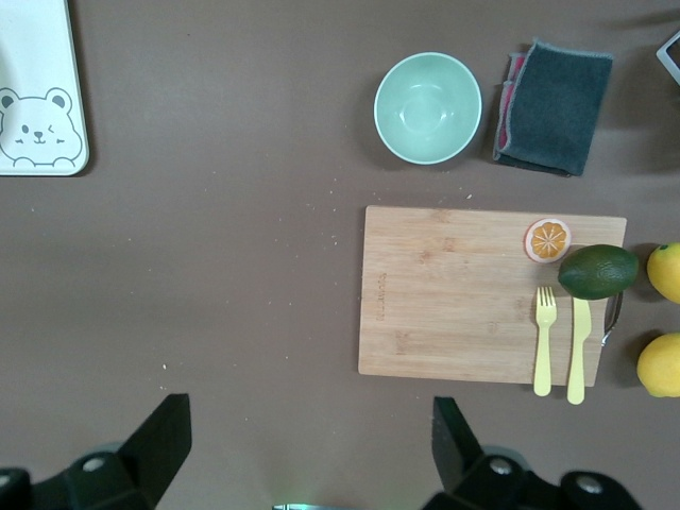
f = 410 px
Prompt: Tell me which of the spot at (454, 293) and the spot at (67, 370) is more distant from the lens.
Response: The spot at (67, 370)

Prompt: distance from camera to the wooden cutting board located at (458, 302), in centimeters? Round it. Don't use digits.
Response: Fifty-five centimetres

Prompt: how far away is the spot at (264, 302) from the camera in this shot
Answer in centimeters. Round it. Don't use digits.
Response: Fifty-eight centimetres

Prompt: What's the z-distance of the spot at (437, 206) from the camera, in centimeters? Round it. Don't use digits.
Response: Fifty-three centimetres

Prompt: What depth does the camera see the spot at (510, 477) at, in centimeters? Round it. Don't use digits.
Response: Ten centimetres

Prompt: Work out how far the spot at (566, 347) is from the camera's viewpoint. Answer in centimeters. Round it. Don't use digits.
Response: Fifty-five centimetres

